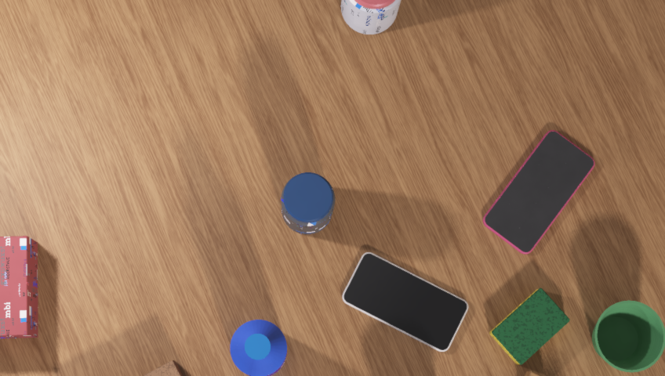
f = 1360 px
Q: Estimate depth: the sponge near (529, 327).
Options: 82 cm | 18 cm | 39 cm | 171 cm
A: 171 cm
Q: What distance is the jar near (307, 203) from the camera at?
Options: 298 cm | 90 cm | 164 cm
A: 164 cm
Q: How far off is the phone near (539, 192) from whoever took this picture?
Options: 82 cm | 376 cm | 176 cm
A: 176 cm
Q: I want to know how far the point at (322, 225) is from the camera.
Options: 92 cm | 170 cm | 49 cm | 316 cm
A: 170 cm
